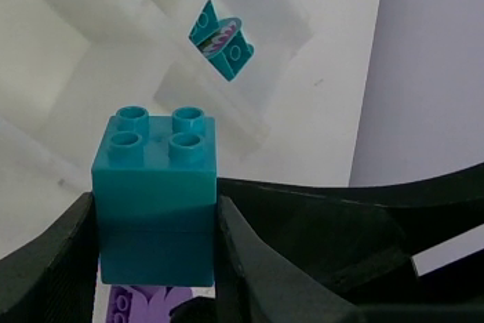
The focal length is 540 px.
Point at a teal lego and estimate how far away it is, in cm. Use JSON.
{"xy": [155, 169], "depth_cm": 13.1}
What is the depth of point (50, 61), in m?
0.399
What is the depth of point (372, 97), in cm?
76.9
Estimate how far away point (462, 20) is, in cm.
68.8
